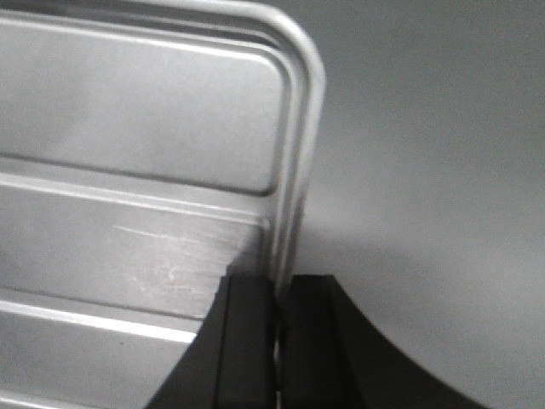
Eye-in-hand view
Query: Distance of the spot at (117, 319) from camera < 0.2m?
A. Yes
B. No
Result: A
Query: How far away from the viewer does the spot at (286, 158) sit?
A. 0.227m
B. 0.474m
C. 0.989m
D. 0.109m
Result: D
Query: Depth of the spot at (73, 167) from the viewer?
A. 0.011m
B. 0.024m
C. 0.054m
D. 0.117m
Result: D
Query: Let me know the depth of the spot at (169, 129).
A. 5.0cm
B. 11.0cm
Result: B
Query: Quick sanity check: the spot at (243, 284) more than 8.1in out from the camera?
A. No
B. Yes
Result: A
